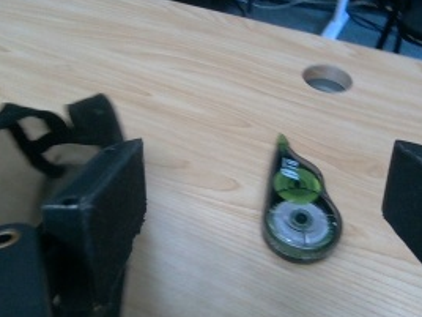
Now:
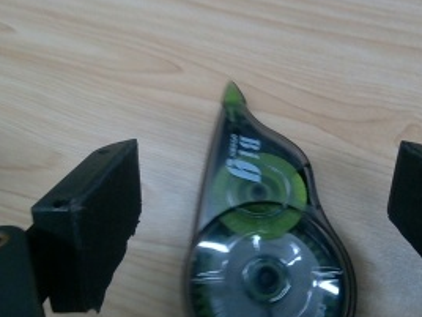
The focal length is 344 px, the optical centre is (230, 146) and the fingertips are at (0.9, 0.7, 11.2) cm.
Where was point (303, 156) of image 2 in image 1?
[318, 171]
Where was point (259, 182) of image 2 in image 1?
[298, 179]
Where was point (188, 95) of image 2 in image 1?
[255, 139]
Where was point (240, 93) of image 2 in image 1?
[285, 139]
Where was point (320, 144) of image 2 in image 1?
[327, 169]
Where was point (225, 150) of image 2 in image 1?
[280, 164]
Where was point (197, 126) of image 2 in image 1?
[261, 155]
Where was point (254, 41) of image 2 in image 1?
[291, 114]
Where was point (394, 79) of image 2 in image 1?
[369, 141]
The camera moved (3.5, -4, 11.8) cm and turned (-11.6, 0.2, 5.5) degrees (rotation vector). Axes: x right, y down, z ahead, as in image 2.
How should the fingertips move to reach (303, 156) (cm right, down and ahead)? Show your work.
Match in image 1: (318, 171)
Lens distortion: small
Corrected for the turn = (318, 171) rotated by (11.6, -0.2, -5.5) degrees = (316, 93)
Parallax in y = 93 - 156 = -63 px
Pixels from centre = 93 - 146 = -53 px
Depth = (focal length * move down - pixels from centre * move ahead) / parallax = (344 * (-4) - (-53) * 11.8) / (-63) = (-1376 - (-625.4)) / (-63) = -750.6 / (-63) = 11.9 cm
Right of the camera = (x - centre x) * depth / focal length = (303 - 230) * 11.9 / 344 = 2.5 cm
Down from the camera = (y - centre y) * depth / focal length = (156 - 146) * 11.9 / 344 = 0.3 cm
Offset = (right, down, depth) - fingertips = (2.5, 0.3, 11.9) - (0.9, 0.7, 11.2) = (1.6, -0.4, 0.7) cm
Between the fingers? maybe
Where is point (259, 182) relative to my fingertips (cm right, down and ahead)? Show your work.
Match in image 1: (298, 179)
Lens distortion: small
Corrected for the turn = (298, 179) rotated by (11.6, -0.2, -5.5) degrees = (296, 103)
Parallax in y = 103 - 182 = -79 px
Pixels from centre = 103 - 146 = -43 px
Depth = (focal length * move down - pixels from centre * move ahead) / parallax = (344 * (-4) - (-43) * 11.8) / (-79) = (-1376 - (-507.4)) / (-79) = -868.6 / (-79) = 11.0 cm
Right of the camera = (x - centre x) * depth / focal length = (259 - 230) * 11.0 / 344 = 0.9 cm
Down from the camera = (y - centre y) * depth / focal length = (182 - 146) * 11.0 / 344 = 1.2 cm
Offset = (right, down, depth) - fingertips = (0.9, 1.2, 11.0) - (0.9, 0.7, 11.2) = (0.0, 0.5, -0.2) cm
Between the fingers? yes
